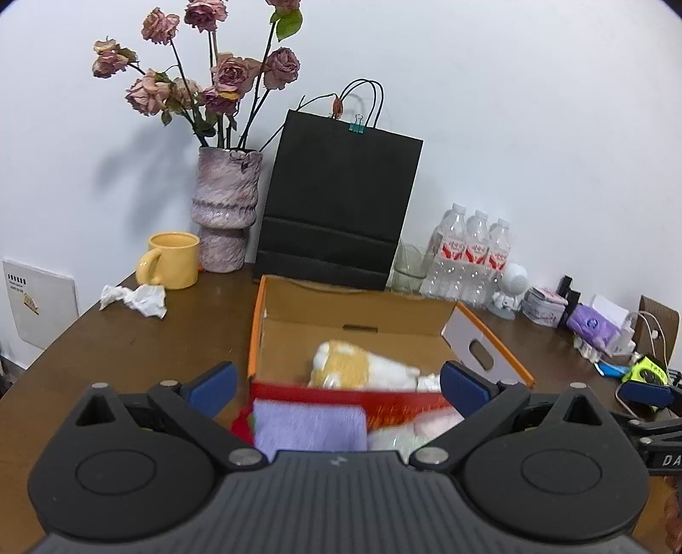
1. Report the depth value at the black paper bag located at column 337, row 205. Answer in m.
roughly 0.562 m
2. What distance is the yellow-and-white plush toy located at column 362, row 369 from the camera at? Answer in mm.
roughly 325 mm
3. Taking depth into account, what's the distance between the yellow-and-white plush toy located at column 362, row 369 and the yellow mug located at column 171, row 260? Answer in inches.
roughly 14.2 in
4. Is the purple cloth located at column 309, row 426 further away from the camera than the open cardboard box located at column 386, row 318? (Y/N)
N
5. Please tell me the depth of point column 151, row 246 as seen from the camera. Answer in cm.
roughly 46.4 cm
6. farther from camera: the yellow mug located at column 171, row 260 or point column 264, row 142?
point column 264, row 142
